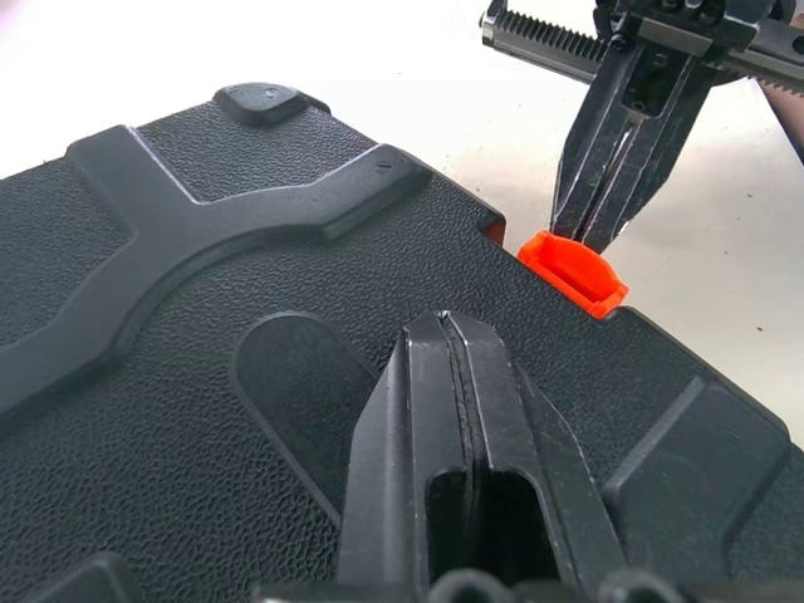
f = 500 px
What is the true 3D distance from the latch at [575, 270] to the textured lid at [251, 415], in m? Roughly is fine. 0.09 m.
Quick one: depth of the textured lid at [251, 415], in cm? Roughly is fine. 10 cm.
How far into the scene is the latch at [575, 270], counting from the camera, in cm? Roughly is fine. 13 cm.
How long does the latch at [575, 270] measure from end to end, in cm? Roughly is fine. 3 cm.
